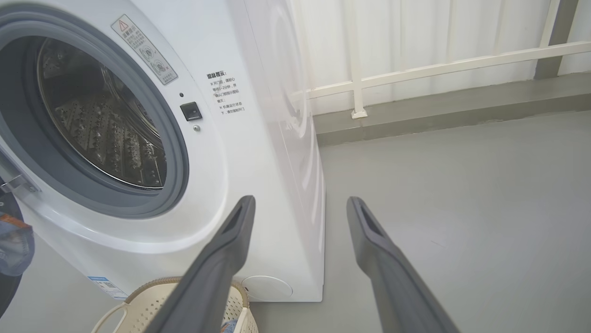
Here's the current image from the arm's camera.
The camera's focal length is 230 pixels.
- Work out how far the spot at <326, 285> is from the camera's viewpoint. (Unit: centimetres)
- It's 53.8 centimetres away.
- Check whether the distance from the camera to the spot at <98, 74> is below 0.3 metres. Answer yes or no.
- no
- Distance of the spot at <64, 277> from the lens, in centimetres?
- It's about 77.7 centimetres away.
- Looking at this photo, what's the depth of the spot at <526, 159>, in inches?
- Around 29.4 inches.
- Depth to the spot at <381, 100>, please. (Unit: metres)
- 1.285 metres or so.
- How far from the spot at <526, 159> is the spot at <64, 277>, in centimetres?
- That's roughly 166.9 centimetres.
